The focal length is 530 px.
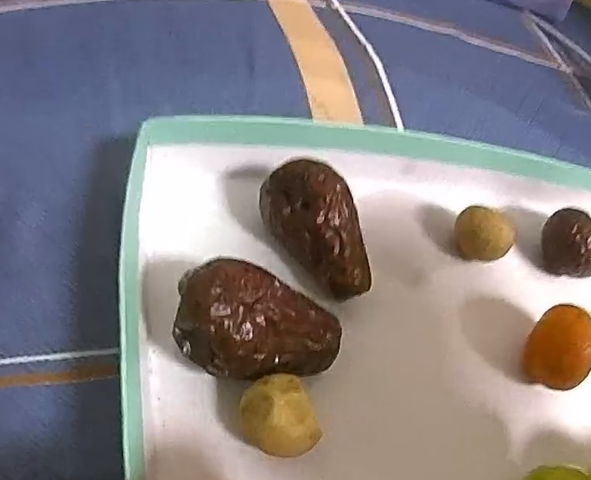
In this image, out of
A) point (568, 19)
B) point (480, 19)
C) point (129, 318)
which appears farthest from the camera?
point (568, 19)

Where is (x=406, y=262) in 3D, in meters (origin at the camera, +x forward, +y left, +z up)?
(0.215, -0.045, -0.008)

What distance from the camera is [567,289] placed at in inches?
9.24

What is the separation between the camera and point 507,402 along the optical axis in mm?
191

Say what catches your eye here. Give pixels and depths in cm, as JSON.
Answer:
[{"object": "mint-rimmed tray", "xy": [136, 287], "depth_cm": 15.3}]

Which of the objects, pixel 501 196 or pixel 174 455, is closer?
pixel 174 455

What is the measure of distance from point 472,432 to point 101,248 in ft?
0.503

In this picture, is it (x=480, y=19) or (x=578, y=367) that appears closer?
(x=578, y=367)

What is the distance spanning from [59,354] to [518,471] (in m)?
0.174

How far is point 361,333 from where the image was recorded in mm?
191

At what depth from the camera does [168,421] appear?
0.510 ft

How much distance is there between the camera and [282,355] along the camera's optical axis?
0.157 m

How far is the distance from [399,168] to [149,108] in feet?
0.367

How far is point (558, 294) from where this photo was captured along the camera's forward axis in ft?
0.758

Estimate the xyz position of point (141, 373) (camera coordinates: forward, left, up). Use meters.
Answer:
(0.151, 0.046, -0.039)

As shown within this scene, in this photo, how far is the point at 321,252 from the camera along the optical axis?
18.4 centimetres

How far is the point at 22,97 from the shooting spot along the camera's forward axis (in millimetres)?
218

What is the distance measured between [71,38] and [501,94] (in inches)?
9.78
